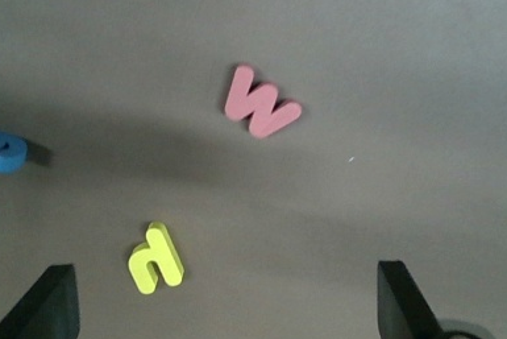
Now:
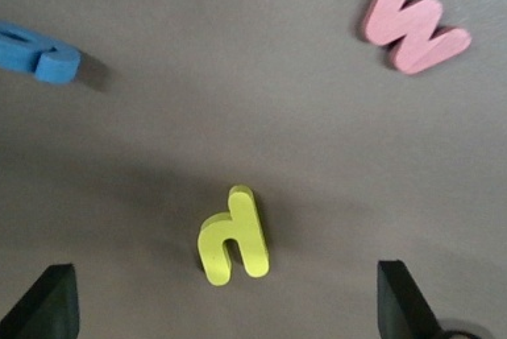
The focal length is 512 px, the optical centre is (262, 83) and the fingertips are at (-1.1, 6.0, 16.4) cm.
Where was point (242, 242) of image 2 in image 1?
[160, 262]
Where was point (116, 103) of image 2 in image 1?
[57, 173]
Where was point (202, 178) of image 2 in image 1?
[126, 221]
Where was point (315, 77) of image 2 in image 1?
[196, 143]
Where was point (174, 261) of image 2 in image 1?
[113, 282]
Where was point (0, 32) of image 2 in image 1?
out of view
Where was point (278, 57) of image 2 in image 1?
[167, 132]
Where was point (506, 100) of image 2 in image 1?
[338, 146]
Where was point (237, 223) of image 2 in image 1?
[155, 249]
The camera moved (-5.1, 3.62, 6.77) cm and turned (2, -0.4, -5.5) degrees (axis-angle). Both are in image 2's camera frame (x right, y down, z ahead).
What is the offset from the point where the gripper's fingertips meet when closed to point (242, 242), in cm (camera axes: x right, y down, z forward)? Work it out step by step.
Match in image 1: (160, 262)
Lens distortion: small
Corrected for the turn = (160, 262) rotated by (-2, 0.4, 5.5) degrees = (145, 271)
Parallax in x = 145 - 242 = -97 px
Pixels from centre = 145 - 262 = -117 px
Depth = (focal length × move right - pixels from centre × move ahead) / parallax = (512 × (-5.1) - (-117) × 6.77) / (-97) = (-2611.2 - (-792.09)) / (-97) = -1819.11 / (-97) = 18.8 cm
Right of the camera = (x - centre x) × depth / focal length = (242 - 262) × 18.8 / 512 = -0.7 cm
Down from the camera = (y - centre y) × depth / focal length = (242 - 83) × 18.8 / 512 = 5.8 cm
Offset = (right, down, depth) - fingertips = (-0.7, 5.8, 18.8) - (-1.1, 6.0, 16.4) = (0.4, -0.2, 2.4) cm
Between the fingers? no
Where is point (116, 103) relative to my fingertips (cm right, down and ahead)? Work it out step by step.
Match in image 1: (57, 173)
Lens distortion: small
Corrected for the turn = (57, 173) rotated by (-2, 0.4, 5.5) degrees = (51, 171)
Parallax in y = 171 - 103 = 68 px
Pixels from centre = 171 - 83 = 88 px
Depth = (focal length × move down - pixels from centre × move ahead) / parallax = (512 × 3.62 - 88 × 6.77) / 68 = (1853.44 - 595.76) / 68 = 1257.68 / 68 = 18.5 cm
Right of the camera = (x - centre x) × depth / focal length = (116 - 262) × 18.5 / 512 = -5.3 cm
Down from the camera = (y - centre y) × depth / focal length = (103 - 83) × 18.5 / 512 = 0.7 cm
Offset = (right, down, depth) - fingertips = (-5.3, 0.7, 18.5) - (-1.1, 6.0, 16.4) = (-4.2, -5.3, 2.1) cm
Between the fingers? no
